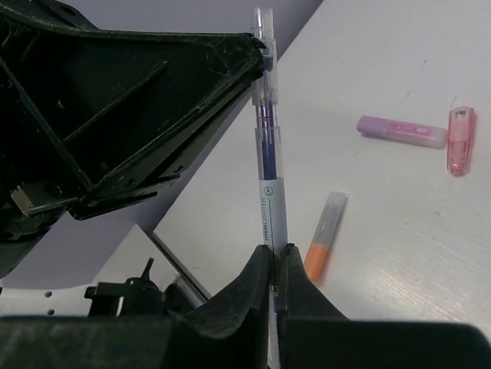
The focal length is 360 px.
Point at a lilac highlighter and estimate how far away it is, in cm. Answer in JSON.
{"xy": [376, 127], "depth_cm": 46.0}
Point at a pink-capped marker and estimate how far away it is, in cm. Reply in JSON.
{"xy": [462, 117], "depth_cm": 40.4}
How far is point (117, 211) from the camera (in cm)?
65.2
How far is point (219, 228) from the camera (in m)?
0.559
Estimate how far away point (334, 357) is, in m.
0.032
